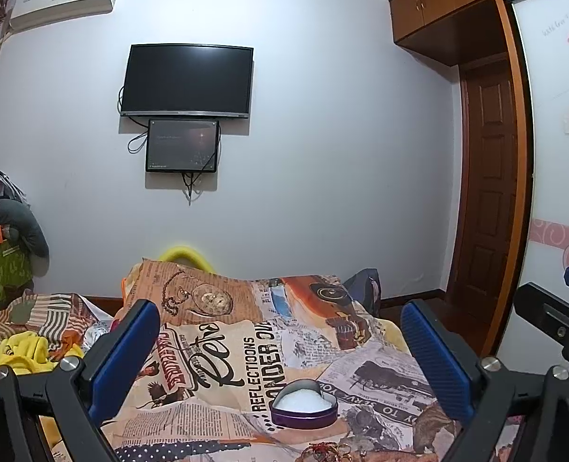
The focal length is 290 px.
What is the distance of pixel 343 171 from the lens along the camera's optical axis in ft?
5.895

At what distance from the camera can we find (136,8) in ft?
3.996

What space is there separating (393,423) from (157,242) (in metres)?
1.517

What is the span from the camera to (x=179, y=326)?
688 mm

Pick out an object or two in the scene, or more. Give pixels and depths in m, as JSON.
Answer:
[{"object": "TV", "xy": [188, 79], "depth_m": 1.365}, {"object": "newspaper-print bedspread", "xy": [204, 368], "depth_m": 0.478}, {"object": "purple heart-shaped box", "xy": [304, 406], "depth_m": 0.391}]

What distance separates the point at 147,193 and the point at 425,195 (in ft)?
6.348

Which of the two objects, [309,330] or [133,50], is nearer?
[309,330]

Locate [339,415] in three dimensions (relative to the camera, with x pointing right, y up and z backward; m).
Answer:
(0.087, -0.291, -0.383)

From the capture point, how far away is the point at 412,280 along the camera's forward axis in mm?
2159

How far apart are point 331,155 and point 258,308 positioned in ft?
3.877

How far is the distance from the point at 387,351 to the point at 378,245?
1.466 meters

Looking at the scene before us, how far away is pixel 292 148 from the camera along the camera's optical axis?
167.6 centimetres

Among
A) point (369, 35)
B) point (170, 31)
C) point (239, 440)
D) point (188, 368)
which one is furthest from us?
point (369, 35)

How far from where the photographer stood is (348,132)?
1.757m

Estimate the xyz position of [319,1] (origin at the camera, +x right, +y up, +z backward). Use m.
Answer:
(0.248, 1.584, -1.527)

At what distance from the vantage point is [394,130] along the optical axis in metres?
1.854

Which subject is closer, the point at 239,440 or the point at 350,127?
the point at 239,440

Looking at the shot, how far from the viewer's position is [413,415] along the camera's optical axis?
1.156ft
